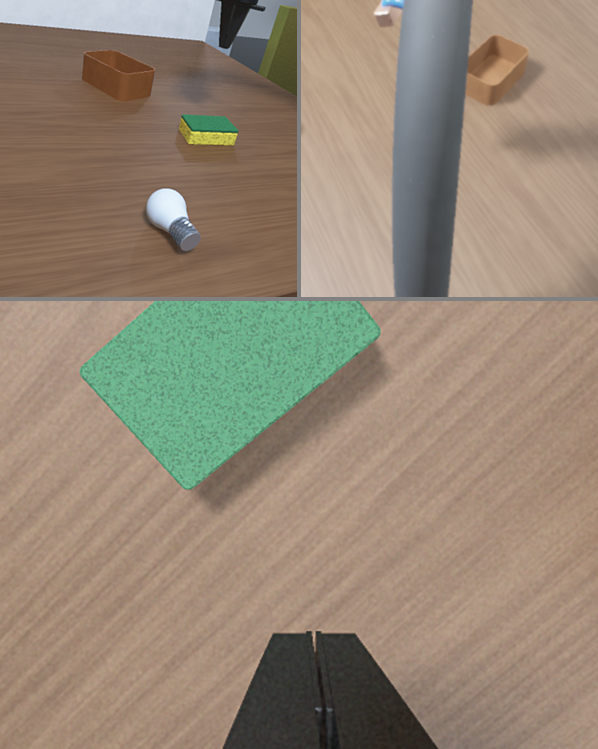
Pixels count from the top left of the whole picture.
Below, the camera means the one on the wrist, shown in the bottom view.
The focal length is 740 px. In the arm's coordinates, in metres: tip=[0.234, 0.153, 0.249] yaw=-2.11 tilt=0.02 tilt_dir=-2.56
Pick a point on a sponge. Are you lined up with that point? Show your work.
Sponge: at (231, 346)
Spot straight below the gripper: (282, 459)
Error right in the image ≈ -0.018 m
Error up in the image ≈ 0.049 m
Image right, in the arm's axes = (cos(yaw), sin(yaw)) = (cos(-2.11), sin(-2.11)) = (-0.513, -0.858)
Image up, in the arm's axes = (-sin(yaw), cos(yaw)) = (0.858, -0.513)
Move = error right × image right + error up × image up = -0.018 × (-0.513, -0.858) + 0.049 × (0.858, -0.513) = (0.051, -0.010) m
Goal = tip + move = (0.234, 0.153) + (0.051, -0.010) = (0.285, 0.143) m
Distance to move = √(0.051² + (-0.010)²) = 0.052 m
Lined up (within 0.02 m)? 0.052 ≥ 0.02, so no
